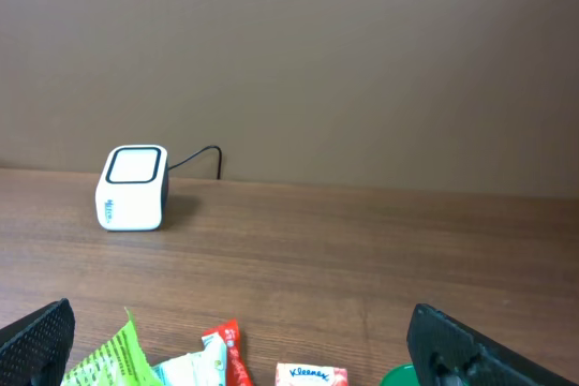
Relative to my fingertips, how far to the side is the green snack bag at column 117, row 366?
A. right 9.0 cm
B. left 9.0 cm
=> B
Compute the distance along the gripper's forward axis from the finger tips to the red wrapper at column 228, row 330.
A. 16.3 cm
B. 8.4 cm
=> A
In this picture, how far from the camera is the green snack bag at column 117, row 366?
A. 25.0 cm
B. 39.5 cm
C. 62.4 cm
=> A
Report the horizontal and vertical correction that brings the gripper in line with the red wrapper at column 228, row 330.
A. left 1.2 cm, then down 17.5 cm
B. left 1.2 cm, then up 17.5 cm
=> A
